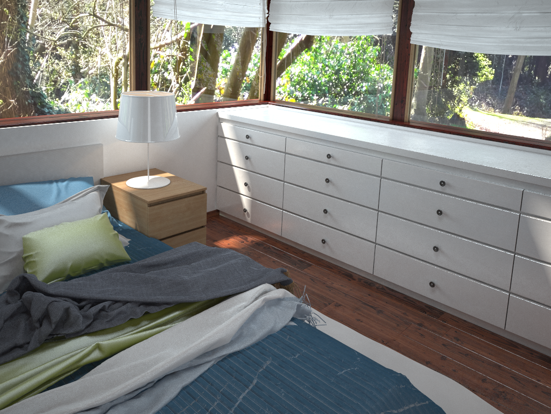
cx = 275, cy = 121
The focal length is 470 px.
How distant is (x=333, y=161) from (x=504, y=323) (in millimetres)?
1286

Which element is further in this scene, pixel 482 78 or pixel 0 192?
pixel 482 78

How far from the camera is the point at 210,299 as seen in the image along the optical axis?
200cm

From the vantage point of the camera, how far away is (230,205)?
3818 millimetres

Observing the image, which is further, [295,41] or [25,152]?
[295,41]

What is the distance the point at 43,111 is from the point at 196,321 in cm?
183

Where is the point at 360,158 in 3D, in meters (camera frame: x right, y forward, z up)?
(0.53, 2.91, -0.23)

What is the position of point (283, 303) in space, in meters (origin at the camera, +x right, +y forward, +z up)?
(0.04, 2.02, -0.78)

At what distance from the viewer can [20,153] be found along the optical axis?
2.77 m

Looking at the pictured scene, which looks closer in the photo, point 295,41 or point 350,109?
point 350,109

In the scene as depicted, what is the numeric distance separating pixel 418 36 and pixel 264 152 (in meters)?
1.37

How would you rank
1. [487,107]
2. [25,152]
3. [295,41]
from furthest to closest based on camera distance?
[295,41], [487,107], [25,152]

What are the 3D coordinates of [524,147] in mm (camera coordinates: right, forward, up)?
(1489, 2803, -157)

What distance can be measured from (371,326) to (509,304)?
2.31 feet

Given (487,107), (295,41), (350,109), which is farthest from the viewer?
(295,41)

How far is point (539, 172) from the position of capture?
7.52 ft

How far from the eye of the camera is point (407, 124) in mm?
3347

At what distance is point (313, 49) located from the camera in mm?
4000

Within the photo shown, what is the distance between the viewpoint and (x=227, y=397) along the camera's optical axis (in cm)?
154

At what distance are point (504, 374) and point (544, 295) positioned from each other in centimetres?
41

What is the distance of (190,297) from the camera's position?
1.90 metres

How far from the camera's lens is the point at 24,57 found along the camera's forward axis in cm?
285

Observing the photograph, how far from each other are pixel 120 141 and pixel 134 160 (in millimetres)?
183
